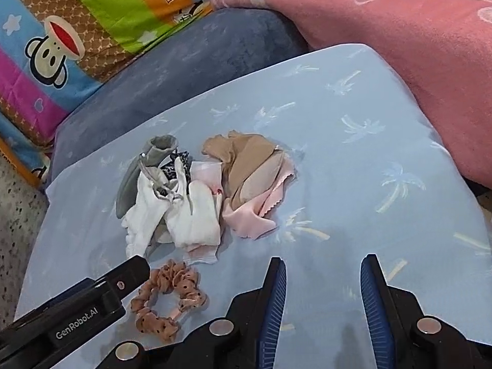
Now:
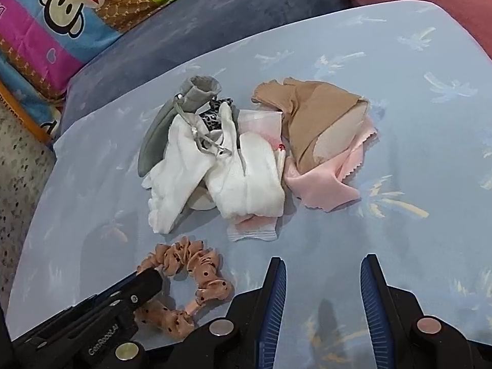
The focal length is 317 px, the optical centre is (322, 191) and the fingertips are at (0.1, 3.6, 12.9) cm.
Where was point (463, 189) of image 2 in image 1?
[361, 214]
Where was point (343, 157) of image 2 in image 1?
[264, 196]
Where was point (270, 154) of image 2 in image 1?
[210, 197]
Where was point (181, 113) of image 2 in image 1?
[143, 169]
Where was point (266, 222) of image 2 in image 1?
[209, 249]
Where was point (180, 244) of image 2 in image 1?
[167, 266]
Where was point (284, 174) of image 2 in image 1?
[222, 212]
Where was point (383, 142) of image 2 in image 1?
[301, 181]
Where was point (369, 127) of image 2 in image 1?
[288, 170]
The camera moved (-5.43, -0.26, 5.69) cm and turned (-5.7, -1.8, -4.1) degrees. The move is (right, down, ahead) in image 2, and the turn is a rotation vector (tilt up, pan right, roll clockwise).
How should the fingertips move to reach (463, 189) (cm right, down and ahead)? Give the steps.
In image 1: (361, 214)
Lens distortion: too large to triangulate
Estimated depth: about 19.2 cm
Right of the camera: about 9.2 cm
Down from the camera: about -0.1 cm
From the fingertips = (right, down, depth) - fingertips = (9.2, -0.1, 19.2) - (0.1, 3.6, 12.9) = (9.1, -3.7, 6.3) cm
Would the fingertips close on that exact spot? no
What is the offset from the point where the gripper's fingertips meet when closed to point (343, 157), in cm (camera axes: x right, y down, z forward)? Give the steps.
In image 1: (264, 196)
Lens distortion: small
Without the rotation = (264, 196) rotated by (5.7, 1.8, 4.1) degrees = (275, 161)
Parallax in x = 275 - 343 = -68 px
Pixels from centre = 275 - 322 = -47 px
Depth = (focal length * move right - pixels from centre * move ahead) / parallax = (317 * (-5.43) - (-47) * 5.69) / (-68) = (-1721.31 - (-267.43)) / (-68) = -1453.88 / (-68) = 21.4 cm
Right of the camera = (x - centre x) * depth / focal length = (343 - 322) * 21.4 / 317 = 1.4 cm
Down from the camera = (y - centre y) * depth / focal length = (157 - 191) * 21.4 / 317 = -2.3 cm
From the fingertips = (right, down, depth) - fingertips = (1.4, -2.3, 21.4) - (0.1, 3.6, 12.9) = (1.3, -5.9, 8.5) cm
Would the fingertips close on that exact spot? no
